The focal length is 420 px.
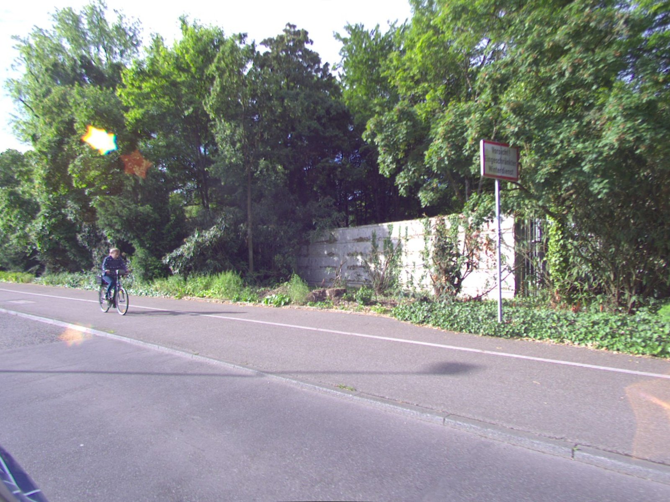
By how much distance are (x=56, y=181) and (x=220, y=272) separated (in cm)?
1493

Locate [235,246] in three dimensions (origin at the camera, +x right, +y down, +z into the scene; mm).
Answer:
(-5130, -213, 21531)

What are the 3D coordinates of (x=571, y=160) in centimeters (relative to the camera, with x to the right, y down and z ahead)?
(378, -140, 673)

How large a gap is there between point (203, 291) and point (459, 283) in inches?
283

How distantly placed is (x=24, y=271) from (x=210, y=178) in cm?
1322

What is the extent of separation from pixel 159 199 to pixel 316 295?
10.7m

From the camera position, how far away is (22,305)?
34.1 ft

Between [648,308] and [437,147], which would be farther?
[437,147]

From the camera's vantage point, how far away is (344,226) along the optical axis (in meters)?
18.1

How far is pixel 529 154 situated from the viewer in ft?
24.3

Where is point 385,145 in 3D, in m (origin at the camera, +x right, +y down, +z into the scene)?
(1.09, -2.25, 9.13)

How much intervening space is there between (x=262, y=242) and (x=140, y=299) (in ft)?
34.5

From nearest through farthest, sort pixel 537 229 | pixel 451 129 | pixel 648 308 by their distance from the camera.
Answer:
pixel 648 308
pixel 451 129
pixel 537 229

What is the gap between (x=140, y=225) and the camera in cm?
1698

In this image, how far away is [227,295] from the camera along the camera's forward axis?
1091 centimetres

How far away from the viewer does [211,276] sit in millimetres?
14153

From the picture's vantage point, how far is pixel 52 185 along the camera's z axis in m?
22.3

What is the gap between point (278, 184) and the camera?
22.7m

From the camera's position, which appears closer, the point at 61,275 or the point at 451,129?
the point at 451,129

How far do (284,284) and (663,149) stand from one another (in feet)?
28.5

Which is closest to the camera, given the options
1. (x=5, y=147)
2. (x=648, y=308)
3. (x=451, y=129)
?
(x=648, y=308)

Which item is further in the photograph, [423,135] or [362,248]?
[362,248]

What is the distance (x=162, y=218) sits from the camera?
17359 mm
